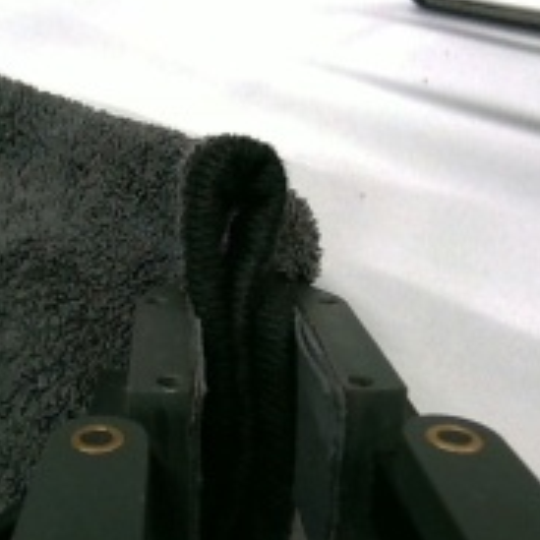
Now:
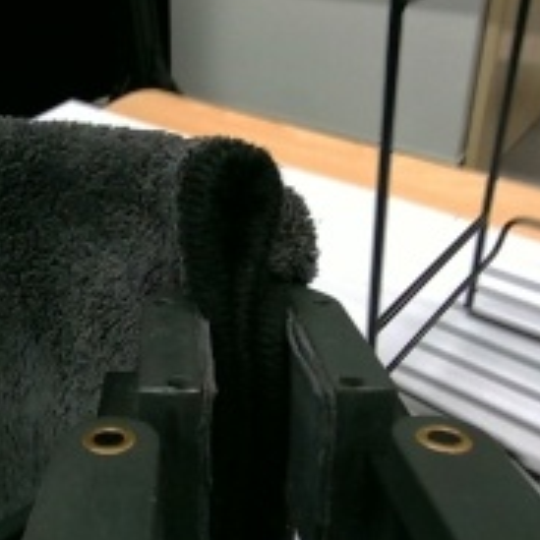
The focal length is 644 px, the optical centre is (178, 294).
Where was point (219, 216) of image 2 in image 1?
moved
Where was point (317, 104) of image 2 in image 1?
out of view
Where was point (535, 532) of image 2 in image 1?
on the gripper
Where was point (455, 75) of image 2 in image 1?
out of view
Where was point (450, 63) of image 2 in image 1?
out of view
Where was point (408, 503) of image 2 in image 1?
on the gripper
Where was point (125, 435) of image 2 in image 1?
on the gripper
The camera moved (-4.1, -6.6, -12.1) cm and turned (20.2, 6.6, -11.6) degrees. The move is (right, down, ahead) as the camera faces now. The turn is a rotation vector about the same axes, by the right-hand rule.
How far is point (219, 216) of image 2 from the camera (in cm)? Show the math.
Same point in image 1: it moved, so can't triangulate
Depth ≈ 9.9 cm
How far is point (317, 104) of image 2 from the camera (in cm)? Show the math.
Same point in image 1: out of view, so can't triangulate
Depth ≈ 164.5 cm
